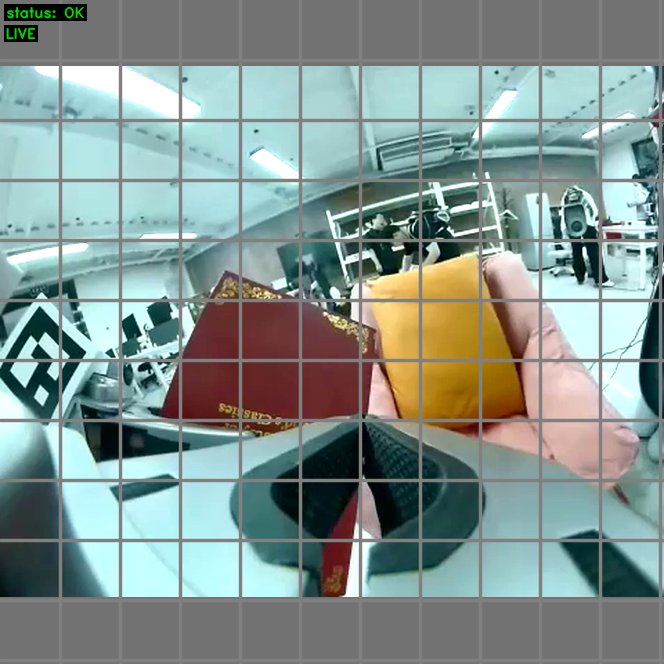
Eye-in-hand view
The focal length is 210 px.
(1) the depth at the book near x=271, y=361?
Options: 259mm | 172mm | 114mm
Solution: 172mm
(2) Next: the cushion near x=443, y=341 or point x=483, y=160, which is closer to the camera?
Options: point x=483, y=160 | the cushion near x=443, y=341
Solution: the cushion near x=443, y=341
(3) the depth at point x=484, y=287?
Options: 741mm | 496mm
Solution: 496mm
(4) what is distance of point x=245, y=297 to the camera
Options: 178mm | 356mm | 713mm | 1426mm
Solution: 178mm
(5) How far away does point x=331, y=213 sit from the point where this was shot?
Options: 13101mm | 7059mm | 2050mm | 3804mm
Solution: 3804mm
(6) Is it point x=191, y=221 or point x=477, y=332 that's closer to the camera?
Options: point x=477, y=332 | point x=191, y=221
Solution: point x=477, y=332
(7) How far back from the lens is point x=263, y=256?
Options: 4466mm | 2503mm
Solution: 4466mm
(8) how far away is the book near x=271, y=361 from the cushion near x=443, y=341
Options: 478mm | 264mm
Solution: 478mm
